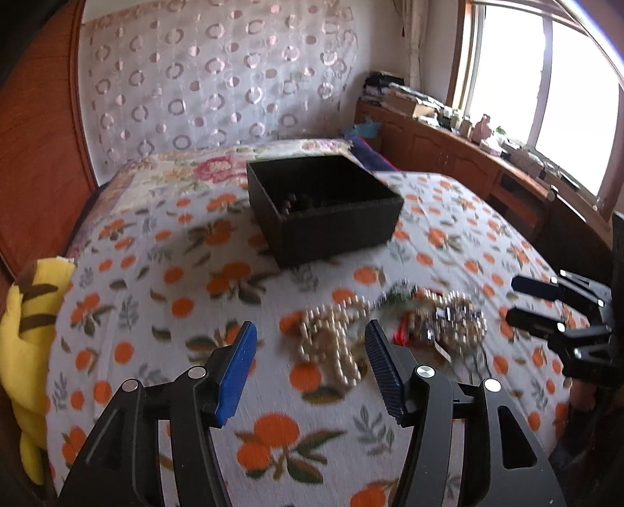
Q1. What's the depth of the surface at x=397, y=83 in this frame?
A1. The distance from the camera to the surface at x=397, y=83 is 157.1 centimetres.

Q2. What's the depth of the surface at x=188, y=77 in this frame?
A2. The distance from the camera to the surface at x=188, y=77 is 123.1 centimetres.

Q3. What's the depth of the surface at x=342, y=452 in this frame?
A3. The distance from the camera to the surface at x=342, y=452 is 11.2 centimetres.

